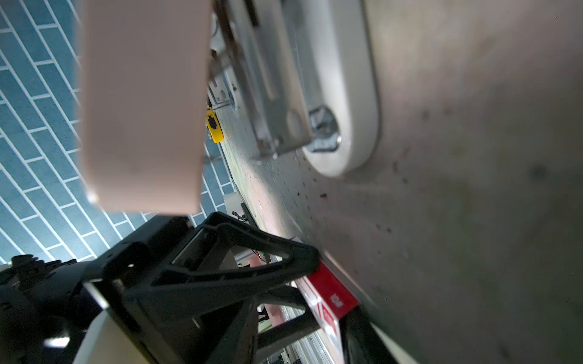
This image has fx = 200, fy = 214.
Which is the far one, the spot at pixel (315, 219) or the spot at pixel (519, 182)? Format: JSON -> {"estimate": "spot at pixel (315, 219)"}
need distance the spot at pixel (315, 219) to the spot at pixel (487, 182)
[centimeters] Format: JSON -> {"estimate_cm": 7.4}
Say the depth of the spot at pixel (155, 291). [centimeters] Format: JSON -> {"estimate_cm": 8.3}
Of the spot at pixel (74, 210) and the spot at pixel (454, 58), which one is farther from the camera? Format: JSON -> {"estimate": "spot at pixel (74, 210)"}
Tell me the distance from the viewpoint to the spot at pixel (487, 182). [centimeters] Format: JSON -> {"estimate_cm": 3.0}
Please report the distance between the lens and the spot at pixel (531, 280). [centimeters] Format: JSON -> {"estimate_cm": 2.9}
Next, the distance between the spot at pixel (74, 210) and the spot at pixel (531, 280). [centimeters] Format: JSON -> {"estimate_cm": 85.3}
